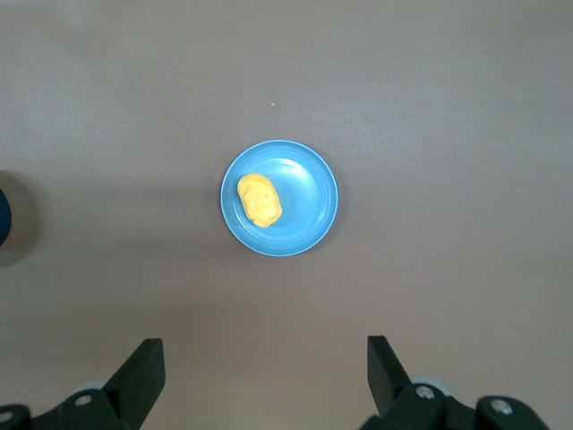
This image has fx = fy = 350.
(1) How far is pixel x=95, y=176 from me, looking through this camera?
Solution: 60.8 cm
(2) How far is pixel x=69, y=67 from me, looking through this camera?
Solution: 57.8 cm
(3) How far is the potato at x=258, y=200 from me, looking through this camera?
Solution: 55.2 cm
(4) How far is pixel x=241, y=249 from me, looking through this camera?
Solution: 62.1 cm
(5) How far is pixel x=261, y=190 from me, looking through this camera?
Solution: 55.0 cm
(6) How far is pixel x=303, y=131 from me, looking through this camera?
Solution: 58.4 cm
